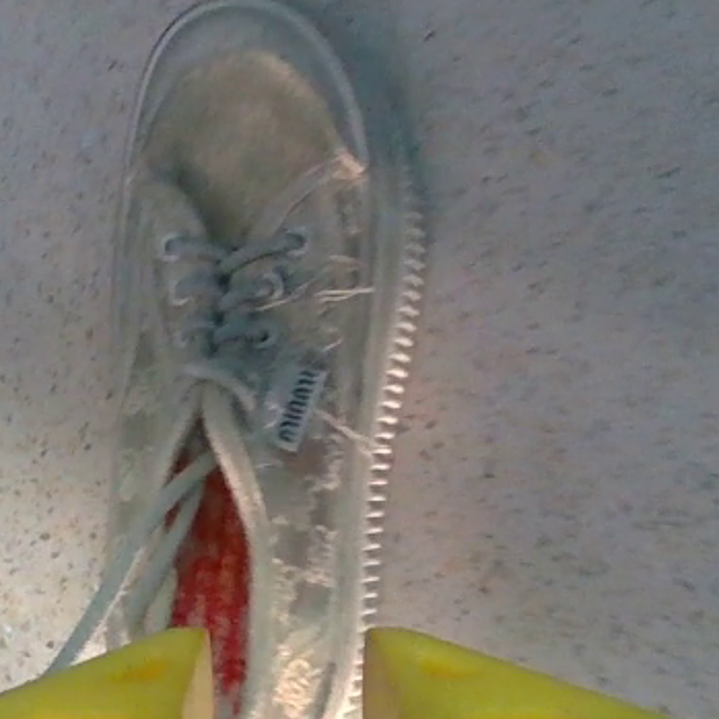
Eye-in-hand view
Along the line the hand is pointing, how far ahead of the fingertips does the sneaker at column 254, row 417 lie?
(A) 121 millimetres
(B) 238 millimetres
(A)
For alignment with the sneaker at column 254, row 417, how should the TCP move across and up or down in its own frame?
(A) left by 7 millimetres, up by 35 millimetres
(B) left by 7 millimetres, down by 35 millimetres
(B)
